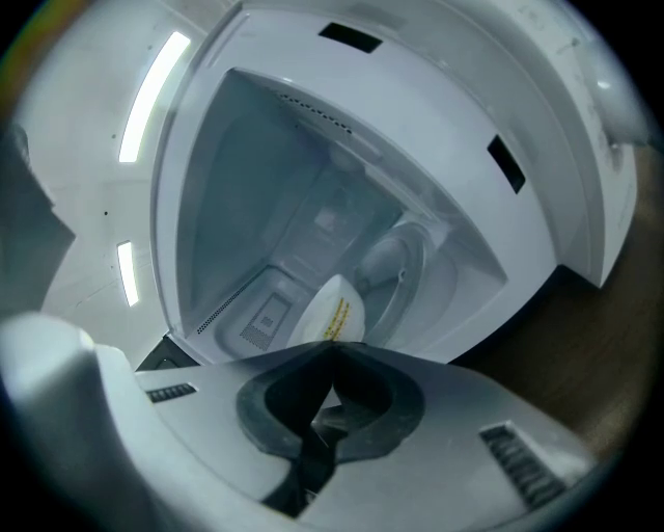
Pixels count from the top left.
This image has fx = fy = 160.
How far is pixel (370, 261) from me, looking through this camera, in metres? 0.249 metres or so.
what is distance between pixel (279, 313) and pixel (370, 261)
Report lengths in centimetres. Just about 22.3 centimetres.
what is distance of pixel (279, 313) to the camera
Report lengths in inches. It's roughly 12.7 inches from the lens.
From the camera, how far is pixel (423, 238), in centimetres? Depth: 15.1 centimetres.
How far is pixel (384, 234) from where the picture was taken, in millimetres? The camera is 268 millimetres from pixel (384, 234).
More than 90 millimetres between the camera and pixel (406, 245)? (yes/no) yes
